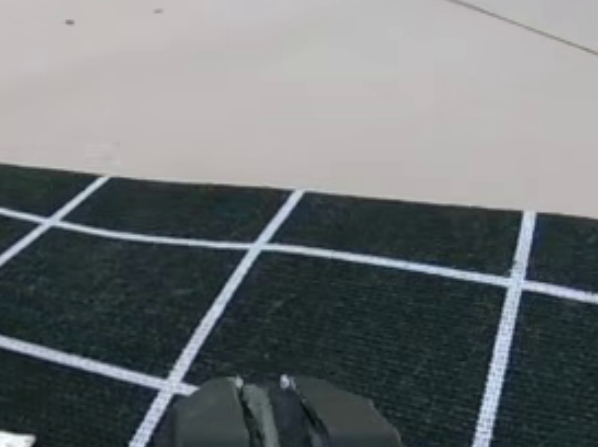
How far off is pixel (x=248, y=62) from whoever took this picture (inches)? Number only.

10

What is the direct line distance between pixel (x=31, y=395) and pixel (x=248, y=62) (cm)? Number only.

15

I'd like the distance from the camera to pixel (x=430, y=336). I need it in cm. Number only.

13

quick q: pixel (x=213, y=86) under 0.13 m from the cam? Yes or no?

no

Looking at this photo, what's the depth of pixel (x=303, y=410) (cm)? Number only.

9

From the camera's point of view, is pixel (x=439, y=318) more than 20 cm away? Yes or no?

no

